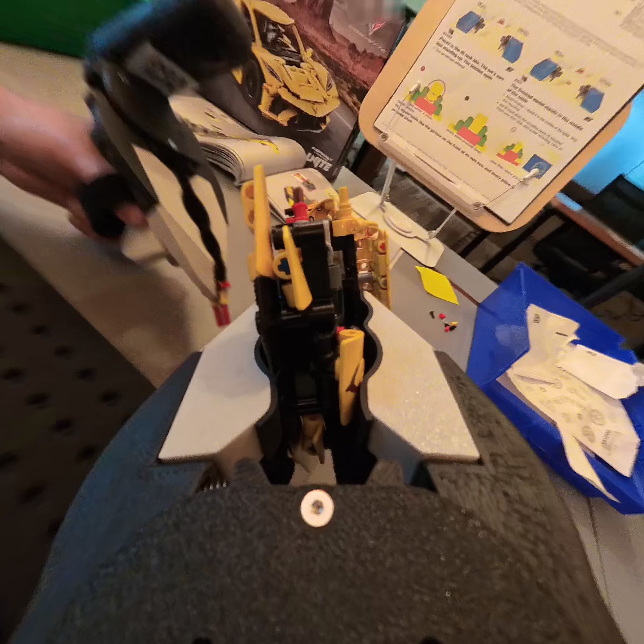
Euclidean the surface at (279, 190)–the surface at (221, 279): 29.5 centimeters.
farther one between the surface at (221, 279) and the surface at (279, 190): The surface at (279, 190).
the surface at (376, 333) depth from viewpoint: 10.1 centimeters.
distant one of the surface at (358, 326), the surface at (186, 41): The surface at (186, 41).
